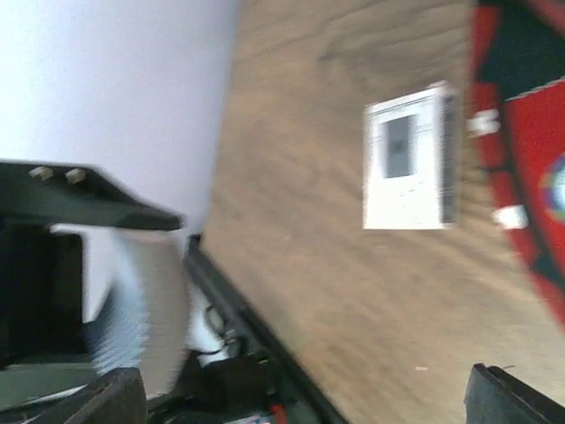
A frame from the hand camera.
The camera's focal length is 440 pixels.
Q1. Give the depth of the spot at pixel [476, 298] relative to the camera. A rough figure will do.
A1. Roughly 26 centimetres.

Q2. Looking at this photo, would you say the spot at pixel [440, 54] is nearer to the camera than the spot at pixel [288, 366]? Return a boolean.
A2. True

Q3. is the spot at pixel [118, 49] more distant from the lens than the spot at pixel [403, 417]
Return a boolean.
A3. True

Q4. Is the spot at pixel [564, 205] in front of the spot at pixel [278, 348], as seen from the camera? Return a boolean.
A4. True

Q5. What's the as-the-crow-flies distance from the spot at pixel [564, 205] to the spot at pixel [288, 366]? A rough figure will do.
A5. Looks like 31 centimetres.

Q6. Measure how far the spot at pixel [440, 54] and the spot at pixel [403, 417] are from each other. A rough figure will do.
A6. It comes to 26 centimetres.

